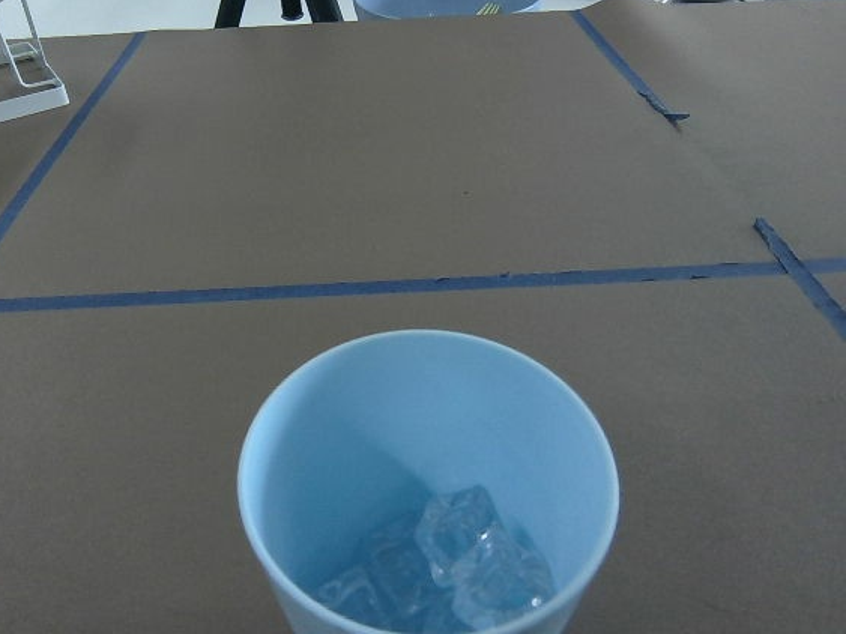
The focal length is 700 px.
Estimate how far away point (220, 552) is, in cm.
22.5
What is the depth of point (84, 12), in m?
1.068
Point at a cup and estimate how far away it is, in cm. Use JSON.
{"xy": [392, 419], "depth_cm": 18.5}
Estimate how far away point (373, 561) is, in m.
0.193
